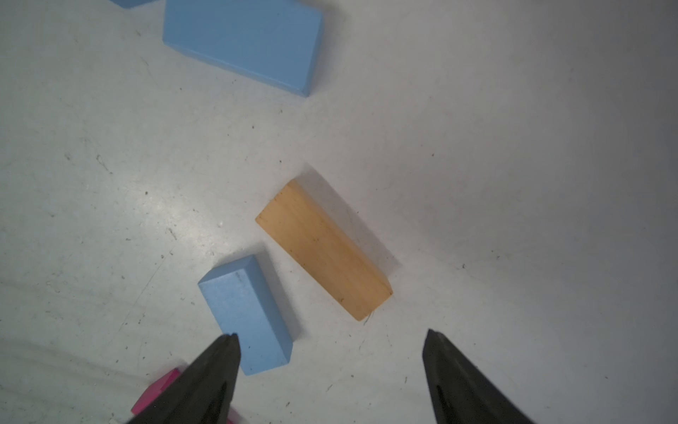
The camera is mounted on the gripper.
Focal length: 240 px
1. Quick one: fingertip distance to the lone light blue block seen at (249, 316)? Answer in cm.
5.5 cm
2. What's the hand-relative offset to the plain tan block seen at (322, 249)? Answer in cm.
0.6 cm left, 2.1 cm up and 3.3 cm forward
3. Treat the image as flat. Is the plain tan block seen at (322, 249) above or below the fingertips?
above
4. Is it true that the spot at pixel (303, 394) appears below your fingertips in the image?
yes
